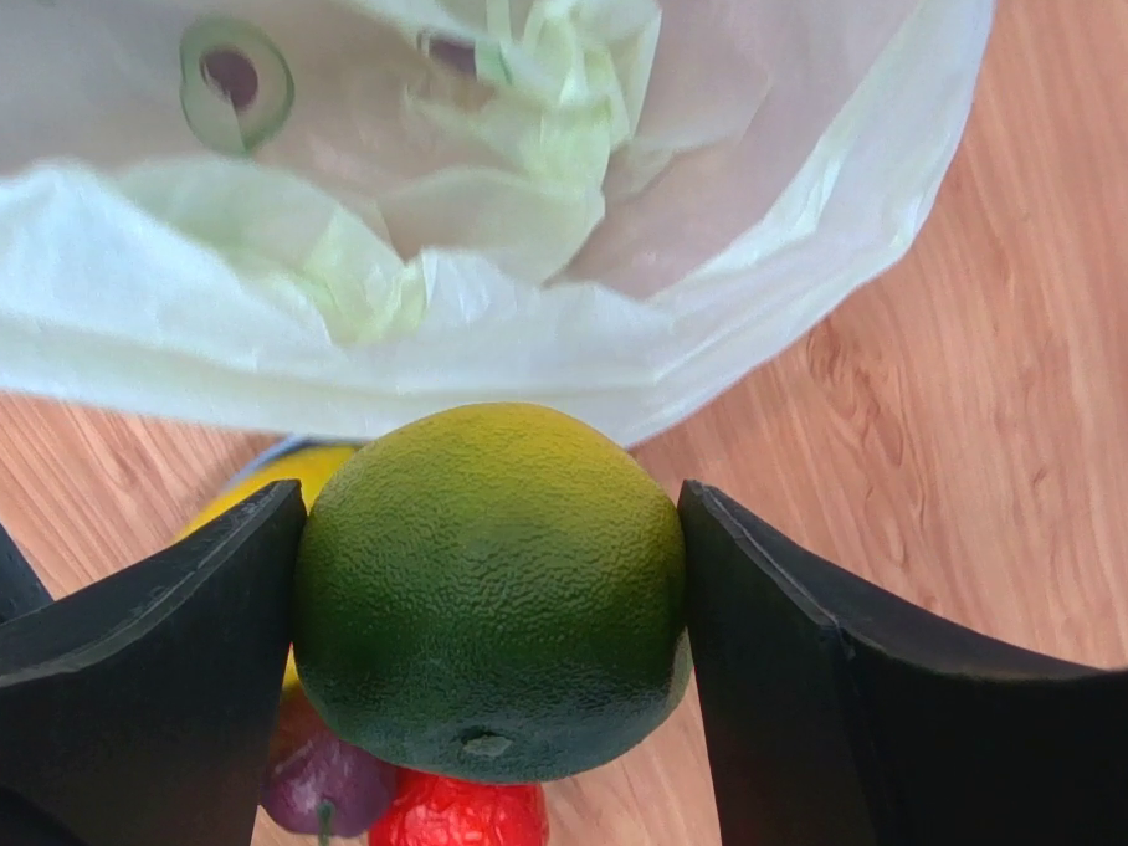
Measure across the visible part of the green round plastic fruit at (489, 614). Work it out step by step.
Real span ≈ 5.9 cm
Opposite edges: (478, 406), (499, 782)
Span in the image = √((499 − 478)² + (782 − 406)²) = 377 px
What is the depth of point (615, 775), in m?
0.41
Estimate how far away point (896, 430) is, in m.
0.38
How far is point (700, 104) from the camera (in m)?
0.33
